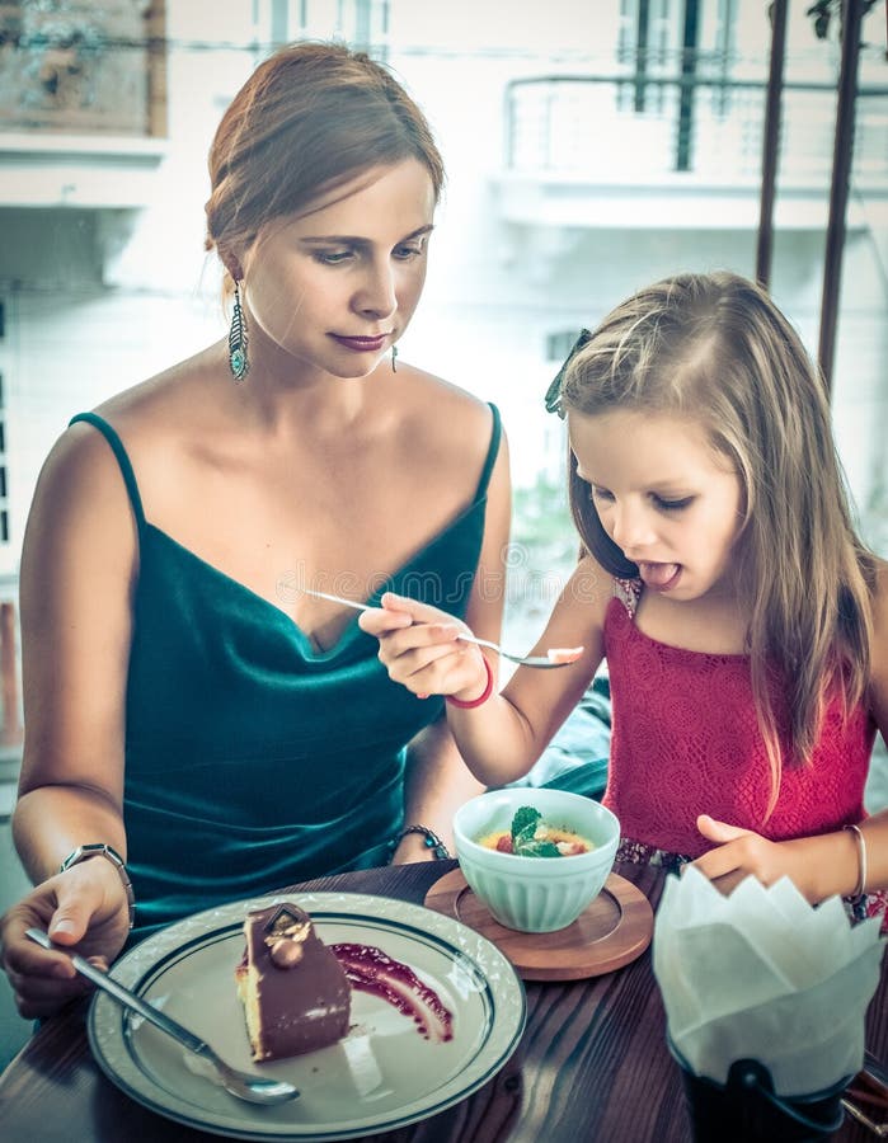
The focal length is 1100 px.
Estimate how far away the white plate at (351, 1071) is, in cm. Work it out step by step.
Edges: (88, 1016), (525, 1016)
Physical size ≈ 31.7 cm
Size in pixels = 525 - 88 = 437 px
Depth = focal length × physical size / size in pixels = 1100 × 31.7 / 437 = 79.8 cm
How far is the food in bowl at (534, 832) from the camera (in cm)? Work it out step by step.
Edges: (489, 834), (589, 850)
Physical size ≈ 9.0 cm
Size in pixels = √((589 - 489)² + (850 - 834)²) = 101 px
Depth = focal length × physical size / size in pixels = 1100 × 9.0 / 101 = 98.0 cm
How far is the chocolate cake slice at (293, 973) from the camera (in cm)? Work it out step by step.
Edges: (287, 903), (287, 1059)
Physical size ≈ 11.4 cm
Size in pixels = 1059 - 903 = 156 px
Depth = focal length × physical size / size in pixels = 1100 × 11.4 / 156 = 80.4 cm
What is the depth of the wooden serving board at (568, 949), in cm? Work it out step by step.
Edges: (423, 904), (653, 911)
Physical size ≈ 19.4 cm
Size in pixels = √((653 - 423)² + (911 - 904)²) = 230 px
Depth = focal length × physical size / size in pixels = 1100 × 19.4 / 230 = 92.8 cm
